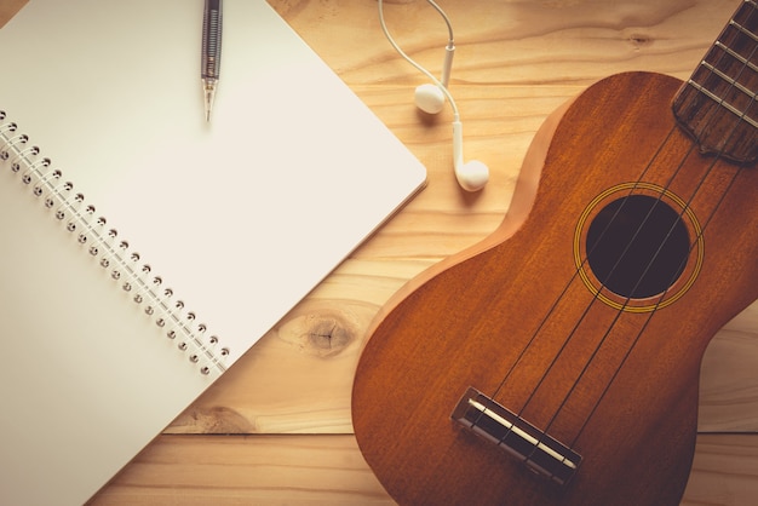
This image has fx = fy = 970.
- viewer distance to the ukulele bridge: 44 cm
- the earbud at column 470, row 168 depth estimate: 49 cm
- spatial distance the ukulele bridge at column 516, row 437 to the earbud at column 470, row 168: 14 cm
